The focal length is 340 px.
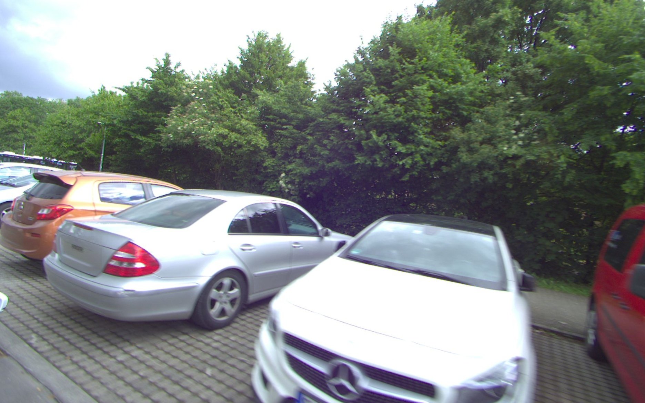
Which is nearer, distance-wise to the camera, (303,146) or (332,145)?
(332,145)

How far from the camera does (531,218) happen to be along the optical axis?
31.0ft

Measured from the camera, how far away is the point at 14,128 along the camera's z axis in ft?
261

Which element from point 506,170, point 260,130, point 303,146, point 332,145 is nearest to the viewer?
point 506,170

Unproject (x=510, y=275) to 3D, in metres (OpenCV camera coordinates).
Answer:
(1.45, 0.55, 2.58)

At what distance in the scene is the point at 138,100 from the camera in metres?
17.7

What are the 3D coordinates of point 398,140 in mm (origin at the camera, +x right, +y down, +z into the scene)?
(2325, -1764, 10366)

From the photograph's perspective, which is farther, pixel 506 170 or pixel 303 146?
pixel 303 146

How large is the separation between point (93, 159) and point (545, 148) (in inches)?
913

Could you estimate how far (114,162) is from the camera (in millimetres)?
19674

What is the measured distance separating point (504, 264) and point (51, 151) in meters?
24.9

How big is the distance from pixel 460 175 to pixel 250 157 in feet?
25.7

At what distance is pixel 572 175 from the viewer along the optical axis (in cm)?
800

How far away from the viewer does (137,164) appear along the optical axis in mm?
20275

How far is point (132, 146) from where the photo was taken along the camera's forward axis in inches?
691

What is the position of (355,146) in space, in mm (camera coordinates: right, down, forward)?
(1036, -1661, 10727)

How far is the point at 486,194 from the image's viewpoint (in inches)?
431

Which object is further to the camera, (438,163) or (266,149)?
(266,149)

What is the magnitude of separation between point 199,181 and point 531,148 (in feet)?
46.9

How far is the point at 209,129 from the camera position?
46.3 feet

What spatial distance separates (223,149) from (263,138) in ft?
12.0

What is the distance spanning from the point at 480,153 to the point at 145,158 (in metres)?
14.5

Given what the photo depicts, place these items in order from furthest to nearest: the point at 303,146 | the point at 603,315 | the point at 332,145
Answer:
1. the point at 303,146
2. the point at 332,145
3. the point at 603,315
